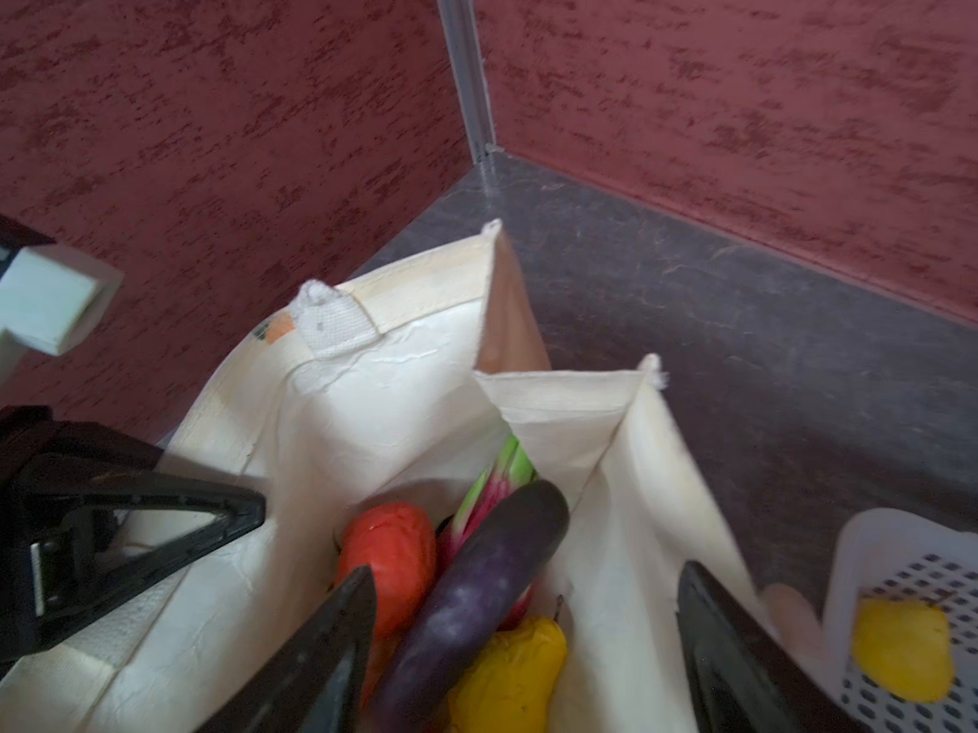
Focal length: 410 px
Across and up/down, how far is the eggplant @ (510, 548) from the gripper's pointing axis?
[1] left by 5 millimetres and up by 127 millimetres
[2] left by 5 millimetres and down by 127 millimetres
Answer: 2
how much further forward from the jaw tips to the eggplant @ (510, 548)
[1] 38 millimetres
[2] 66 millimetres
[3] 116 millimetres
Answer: 3
